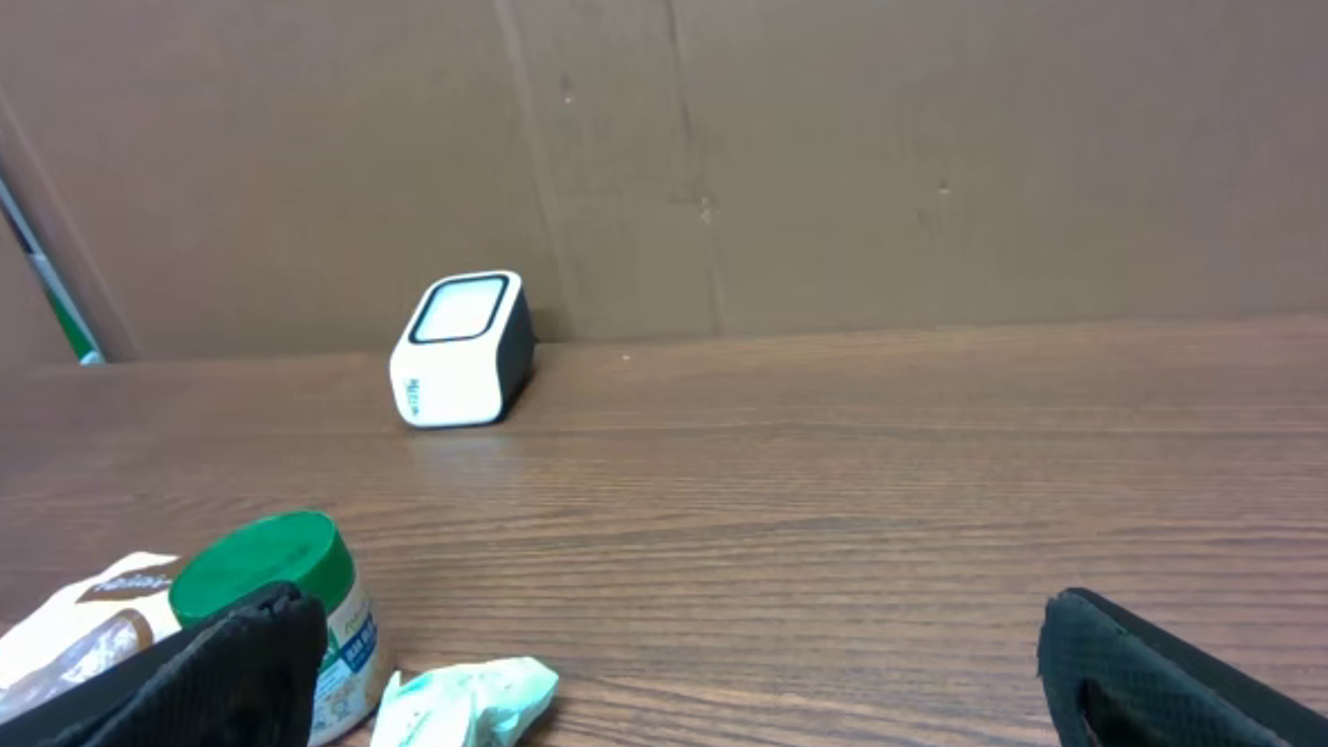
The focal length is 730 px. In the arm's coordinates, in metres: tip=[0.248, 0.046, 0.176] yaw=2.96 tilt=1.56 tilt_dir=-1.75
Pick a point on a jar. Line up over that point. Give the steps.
Jar: at (286, 548)
Spot straight below the gripper: below the image
Error right in the image ≈ -0.197 m
Error up in the image ≈ 0.174 m
Image right, in the arm's axes = (cos(yaw), sin(yaw)) = (cos(2.96), sin(2.96)) = (-0.984, 0.181)
Image up, in the arm's axes = (-sin(yaw), cos(yaw)) = (-0.181, -0.984)
Move = error right × image right + error up × image up = -0.197 × (-0.984, 0.181) + 0.174 × (-0.181, -0.984) = (0.162, -0.207) m
Goal = tip + move = (0.248, 0.046) + (0.162, -0.207) = (0.410, -0.161) m
Distance to move = √(0.162² + (-0.207)²) = 0.263 m
Lined up before moving (within 0.02 m)? 0.263 ≥ 0.02, so no
